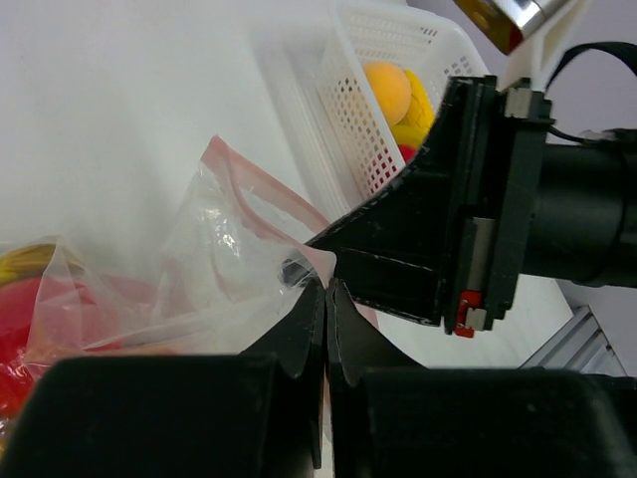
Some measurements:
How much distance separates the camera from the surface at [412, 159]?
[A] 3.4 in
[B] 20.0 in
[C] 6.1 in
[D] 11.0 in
C
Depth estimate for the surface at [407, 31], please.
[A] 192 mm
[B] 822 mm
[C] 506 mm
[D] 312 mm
C
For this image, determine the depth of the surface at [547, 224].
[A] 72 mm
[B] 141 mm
B
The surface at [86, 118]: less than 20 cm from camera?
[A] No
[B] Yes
A
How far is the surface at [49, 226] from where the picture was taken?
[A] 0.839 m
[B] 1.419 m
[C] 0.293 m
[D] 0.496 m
C
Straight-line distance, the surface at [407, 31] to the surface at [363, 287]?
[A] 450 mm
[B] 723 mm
A
